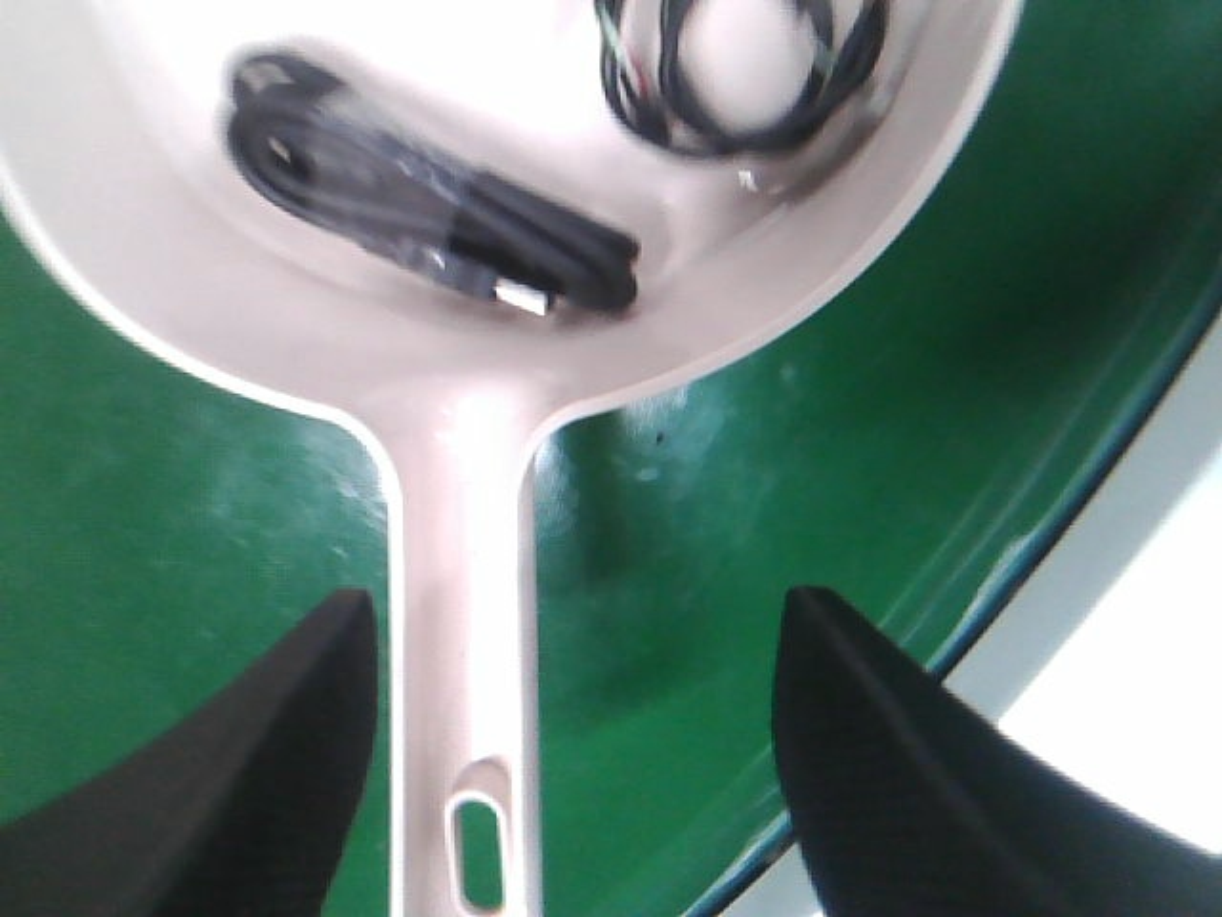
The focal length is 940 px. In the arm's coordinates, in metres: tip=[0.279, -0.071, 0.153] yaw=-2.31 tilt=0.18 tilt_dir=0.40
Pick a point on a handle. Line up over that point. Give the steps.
Handle: pixel (464, 698)
Where the gripper would land: (661, 378)
Gap right in the image ~ -0.034 m
Gap up in the image ~ -0.054 m
Image right, in the arm's axes = (cos(yaw), sin(yaw)) = (cos(-2.31), sin(-2.31)) = (-0.674, -0.739)
Image up, in the arm's axes = (-sin(yaw), cos(yaw)) = (0.739, -0.674)
Move = gap right * image right + gap up * image up = -0.034 * (-0.674, -0.739) + (-0.054) * (0.739, -0.674) = (-0.017, 0.062) m
Target = tip + move = (0.279, -0.071) + (-0.017, 0.062) = (0.262, -0.009) m
Distance to move = sqrt((-0.017)**2 + 0.062**2) = 0.064 m
Already lined up (within 0.02 m)? 0.064 >= 0.02, so no
